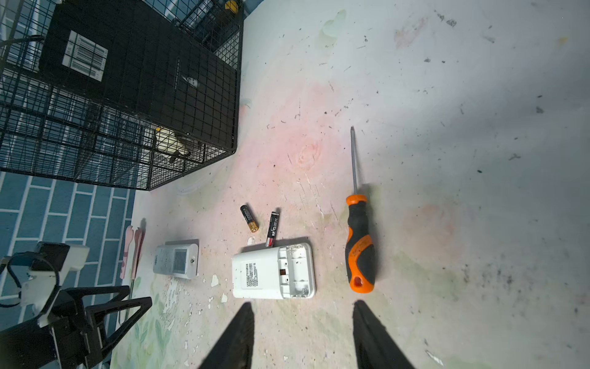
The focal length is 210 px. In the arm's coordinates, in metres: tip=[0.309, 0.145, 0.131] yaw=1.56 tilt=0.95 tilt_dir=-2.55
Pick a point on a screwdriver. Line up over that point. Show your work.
Screwdriver: at (359, 250)
Where the gripper would land: (375, 285)
Gap right in the picture ≈ -0.008 m
Gap up in the picture ≈ 0.026 m
Picture right, in the arm's axes = (cos(yaw), sin(yaw)) = (cos(1.56), sin(1.56)) = (0.011, 1.000)
Picture up, in the arm's axes = (-sin(yaw), cos(yaw)) = (-1.000, 0.011)
Move = gap right × picture right + gap up × picture up = -0.008 × (0.011, 1.000) + 0.026 × (-1.000, 0.011) = (-0.026, -0.008) m
New position = tip + move = (0.309, 0.145) + (-0.026, -0.008) = (0.283, 0.137) m
Distance to move = √((-0.026)² + (-0.008)²) = 0.027 m
Lined up to begin with (within 0.02 m)? 0.027 ≥ 0.02, so no
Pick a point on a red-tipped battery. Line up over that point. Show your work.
Red-tipped battery: at (273, 226)
Where the gripper would land: (375, 285)
Gap right in the picture ≈ -0.126 m
Gap up in the picture ≈ 0.056 m
Picture right, in the arm's axes = (cos(yaw), sin(yaw)) = (cos(1.56), sin(1.56)) = (0.011, 1.000)
Picture up, in the arm's axes = (-sin(yaw), cos(yaw)) = (-1.000, 0.011)
Move = gap right × picture right + gap up × picture up = -0.126 × (0.011, 1.000) + 0.056 × (-1.000, 0.011) = (-0.057, -0.125) m
New position = tip + move = (0.309, 0.145) + (-0.057, -0.125) = (0.252, 0.020) m
Distance to move = √((-0.057)² + (-0.125)²) = 0.137 m
Lined up to begin with (within 0.02 m)? 0.137 ≥ 0.02, so no
